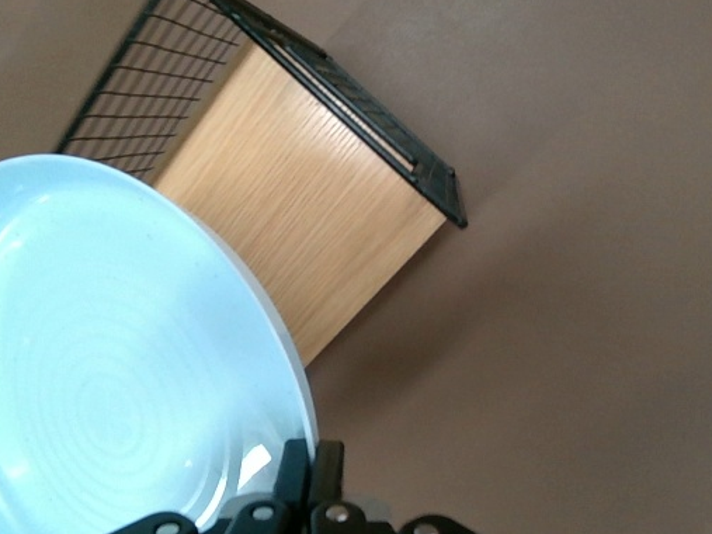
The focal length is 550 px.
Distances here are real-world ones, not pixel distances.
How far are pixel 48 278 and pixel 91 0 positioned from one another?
14.82 inches

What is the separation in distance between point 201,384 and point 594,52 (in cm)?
38.8

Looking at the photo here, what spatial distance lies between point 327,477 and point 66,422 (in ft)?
0.432

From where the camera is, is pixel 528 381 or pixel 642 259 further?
pixel 528 381

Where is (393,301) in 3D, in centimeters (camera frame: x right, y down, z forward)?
(3.4, 3.1, 49.2)

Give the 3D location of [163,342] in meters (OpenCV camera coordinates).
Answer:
(-0.068, 0.027, 0.191)

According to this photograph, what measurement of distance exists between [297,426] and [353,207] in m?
0.165

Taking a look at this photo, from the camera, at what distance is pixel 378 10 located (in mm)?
435

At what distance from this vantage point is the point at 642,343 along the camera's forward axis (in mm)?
464

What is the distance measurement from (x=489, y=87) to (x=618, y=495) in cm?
38.7

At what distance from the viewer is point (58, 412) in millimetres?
211

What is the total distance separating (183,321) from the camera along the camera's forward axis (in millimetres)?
185

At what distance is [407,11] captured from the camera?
1.418ft

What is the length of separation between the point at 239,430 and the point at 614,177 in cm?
37.5

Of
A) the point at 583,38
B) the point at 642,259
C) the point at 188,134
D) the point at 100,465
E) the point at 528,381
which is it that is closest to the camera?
the point at 100,465

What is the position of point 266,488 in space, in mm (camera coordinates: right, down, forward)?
(-31, 76, 184)

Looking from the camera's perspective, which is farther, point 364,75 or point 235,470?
point 364,75

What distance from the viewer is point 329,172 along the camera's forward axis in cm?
31.0

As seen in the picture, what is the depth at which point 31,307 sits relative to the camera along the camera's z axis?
20.3 centimetres

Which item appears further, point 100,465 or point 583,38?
point 583,38

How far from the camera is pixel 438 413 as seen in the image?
20.10 inches

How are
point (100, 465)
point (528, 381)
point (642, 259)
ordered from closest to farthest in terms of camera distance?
1. point (100, 465)
2. point (642, 259)
3. point (528, 381)

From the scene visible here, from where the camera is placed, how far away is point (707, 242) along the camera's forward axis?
1.433ft
